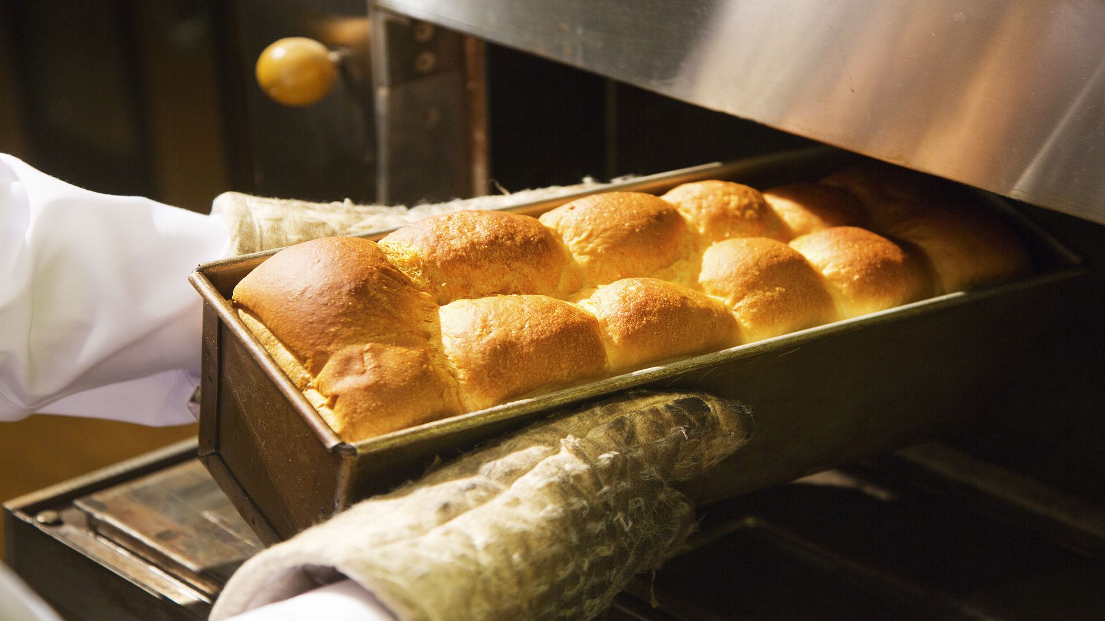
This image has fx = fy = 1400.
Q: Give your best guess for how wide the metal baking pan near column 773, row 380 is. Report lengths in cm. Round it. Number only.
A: 13
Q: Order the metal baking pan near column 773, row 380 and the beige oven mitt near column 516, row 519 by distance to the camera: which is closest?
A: beige oven mitt
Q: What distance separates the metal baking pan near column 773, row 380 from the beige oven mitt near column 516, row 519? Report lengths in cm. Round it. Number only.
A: 14
